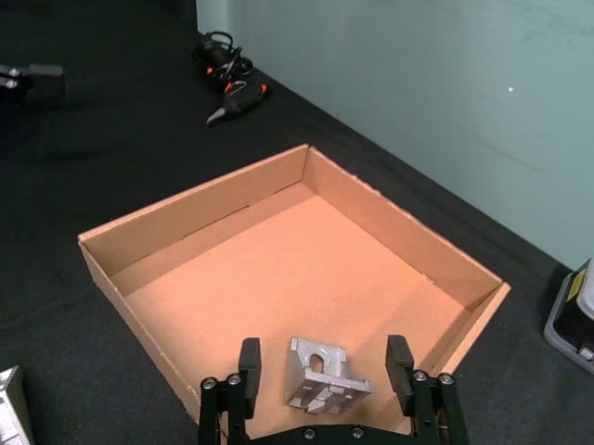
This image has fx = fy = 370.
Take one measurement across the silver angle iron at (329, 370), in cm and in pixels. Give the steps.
Real span ≈ 3.6 cm
Edges: (327, 412), (331, 346)
Span in pixels = √((331 − 327)² + (412 − 346)²) = 66 px
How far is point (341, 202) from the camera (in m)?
0.328
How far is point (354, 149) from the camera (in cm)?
41.5
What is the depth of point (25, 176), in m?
0.296
